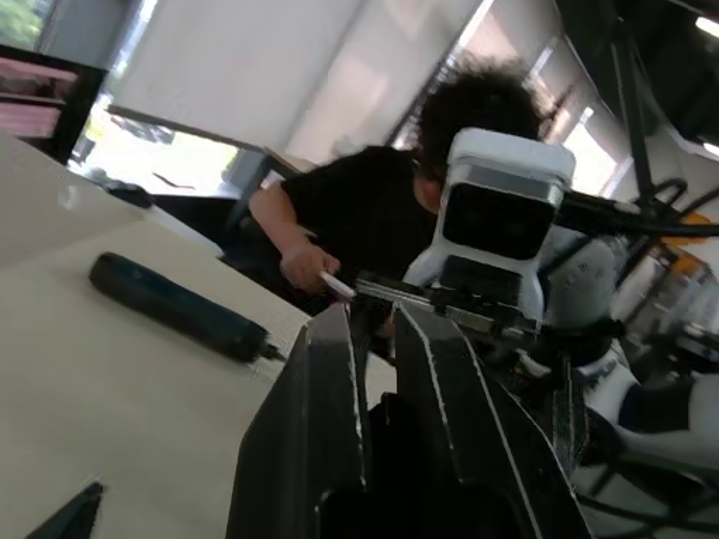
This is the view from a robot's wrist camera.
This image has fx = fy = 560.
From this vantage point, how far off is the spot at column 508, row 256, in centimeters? About 23.7 centimeters
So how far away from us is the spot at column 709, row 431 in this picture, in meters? About 0.361 meters
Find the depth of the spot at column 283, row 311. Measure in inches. About 29.1 inches
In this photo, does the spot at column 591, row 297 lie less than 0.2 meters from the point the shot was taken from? No
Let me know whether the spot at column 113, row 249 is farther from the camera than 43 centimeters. Yes
